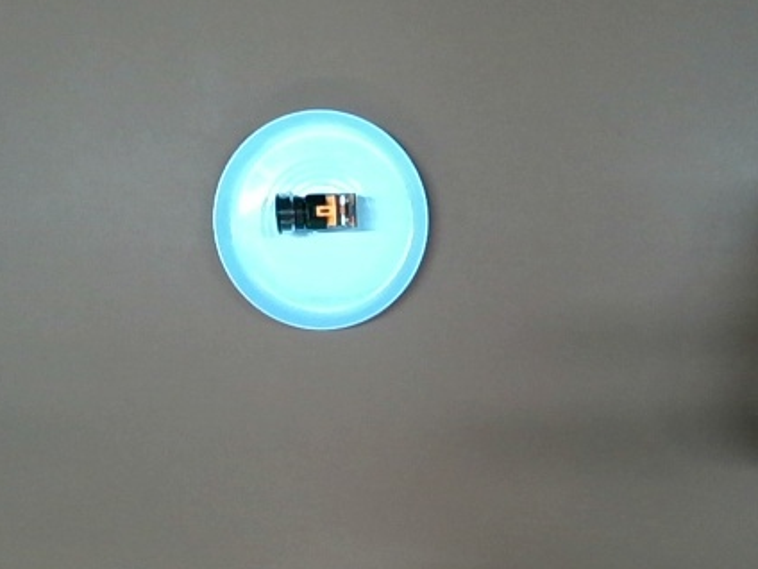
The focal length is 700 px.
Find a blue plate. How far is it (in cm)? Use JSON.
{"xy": [336, 280], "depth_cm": 60.8}
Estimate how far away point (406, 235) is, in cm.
59.5
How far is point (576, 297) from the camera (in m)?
0.60
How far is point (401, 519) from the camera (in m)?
0.64
